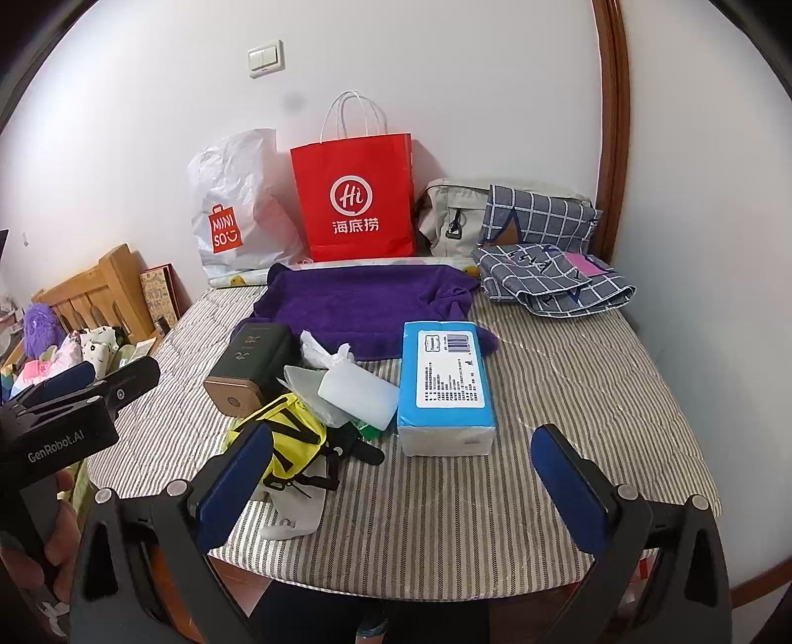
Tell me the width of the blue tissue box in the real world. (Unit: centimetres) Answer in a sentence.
The blue tissue box measures 8.7 centimetres across.
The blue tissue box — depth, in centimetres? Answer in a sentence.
Along the camera's viewing axis, the blue tissue box is 26.7 centimetres out.
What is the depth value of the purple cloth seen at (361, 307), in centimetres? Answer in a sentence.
In camera coordinates, the purple cloth seen at (361, 307) has a depth of 51.4 centimetres.
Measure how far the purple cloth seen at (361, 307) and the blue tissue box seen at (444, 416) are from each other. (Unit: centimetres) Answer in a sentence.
The straight-line distance between the purple cloth seen at (361, 307) and the blue tissue box seen at (444, 416) is 29.6 centimetres.
